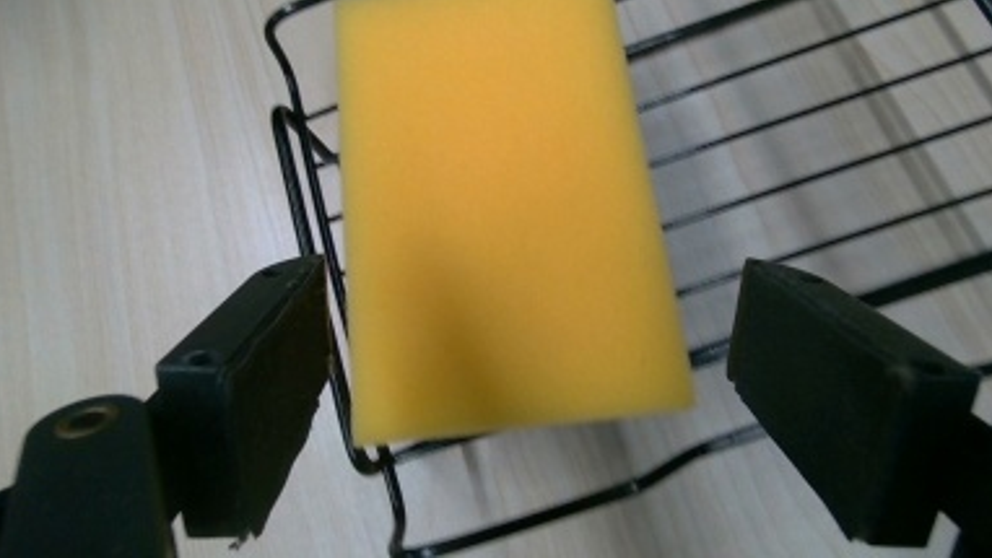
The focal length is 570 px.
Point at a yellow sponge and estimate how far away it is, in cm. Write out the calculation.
Position in the image: (502, 188)
Endpoints: (346, 219), (650, 175)
Size in pixels = √((650 - 346)² + (219 - 175)²) = 307 px
Physical size ≈ 6.7 cm
Distance from the camera = focal length × physical size / size in pixels = 570 × 6.7 / 307 = 12.4 cm
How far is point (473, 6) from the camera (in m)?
0.14
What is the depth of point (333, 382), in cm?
18.7
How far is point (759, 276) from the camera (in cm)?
8.1
